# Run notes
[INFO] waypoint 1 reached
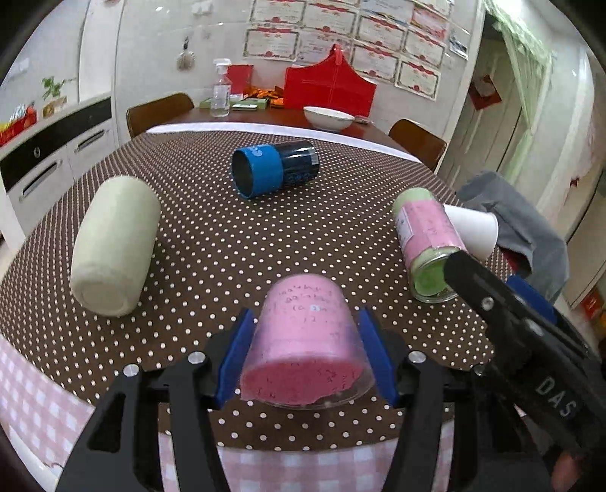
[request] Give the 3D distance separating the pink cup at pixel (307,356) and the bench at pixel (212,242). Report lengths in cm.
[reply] 17.8 cm
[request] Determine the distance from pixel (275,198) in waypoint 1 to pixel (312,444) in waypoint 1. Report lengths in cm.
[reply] 28.2 cm
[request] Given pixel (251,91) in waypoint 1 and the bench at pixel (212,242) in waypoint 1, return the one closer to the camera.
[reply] the bench at pixel (212,242) in waypoint 1
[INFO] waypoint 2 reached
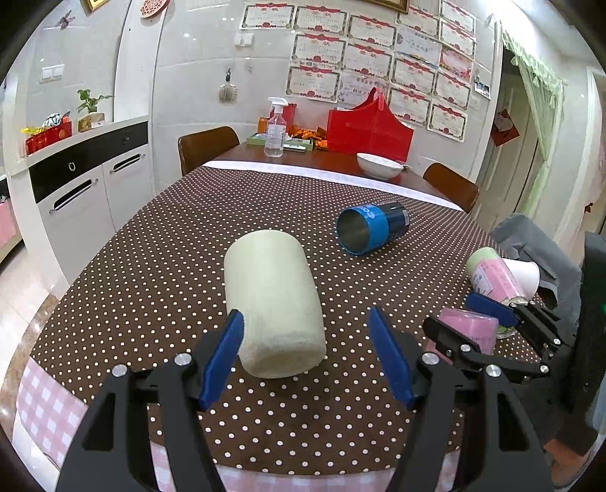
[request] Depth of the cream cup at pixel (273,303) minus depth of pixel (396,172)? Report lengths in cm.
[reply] -56.6 cm
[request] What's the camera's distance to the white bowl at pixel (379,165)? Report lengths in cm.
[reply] 68.5 cm
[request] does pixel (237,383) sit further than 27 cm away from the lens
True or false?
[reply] false
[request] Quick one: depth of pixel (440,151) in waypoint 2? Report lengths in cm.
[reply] 117.0 cm
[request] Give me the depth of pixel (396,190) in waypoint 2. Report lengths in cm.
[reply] 63.6 cm
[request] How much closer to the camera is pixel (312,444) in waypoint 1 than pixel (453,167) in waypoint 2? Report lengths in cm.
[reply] 111.3 cm
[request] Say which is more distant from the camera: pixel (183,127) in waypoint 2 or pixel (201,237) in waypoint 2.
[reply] pixel (183,127) in waypoint 2
